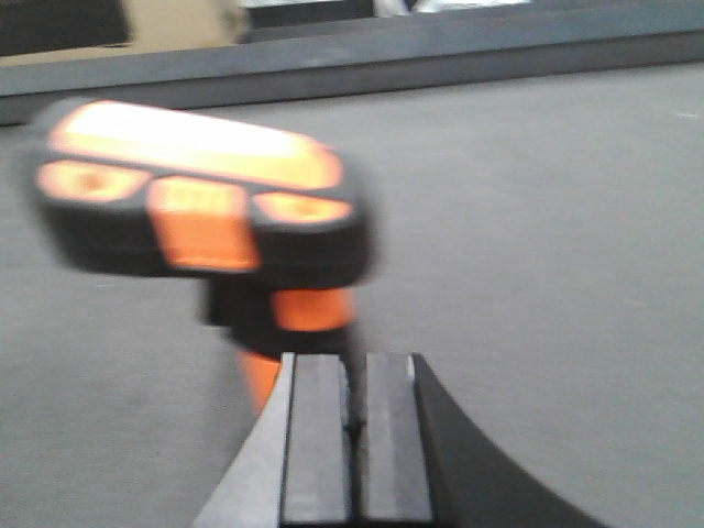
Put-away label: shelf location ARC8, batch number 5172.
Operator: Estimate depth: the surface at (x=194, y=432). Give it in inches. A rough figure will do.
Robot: 11
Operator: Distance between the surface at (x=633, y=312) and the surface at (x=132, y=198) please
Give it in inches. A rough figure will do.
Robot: 12
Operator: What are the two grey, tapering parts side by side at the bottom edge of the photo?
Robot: The gripper's fingers
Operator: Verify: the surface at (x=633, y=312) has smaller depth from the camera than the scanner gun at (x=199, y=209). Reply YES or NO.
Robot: NO
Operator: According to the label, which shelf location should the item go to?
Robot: The item should go to shelf location ARC8.
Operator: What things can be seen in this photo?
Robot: A black and orange handheld tool, a grey surface with a raised edge, and the gripper's fingers are in view, with some unclear items in the background.
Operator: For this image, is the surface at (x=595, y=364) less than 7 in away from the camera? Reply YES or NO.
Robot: NO
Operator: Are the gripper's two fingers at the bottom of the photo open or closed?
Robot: Closed
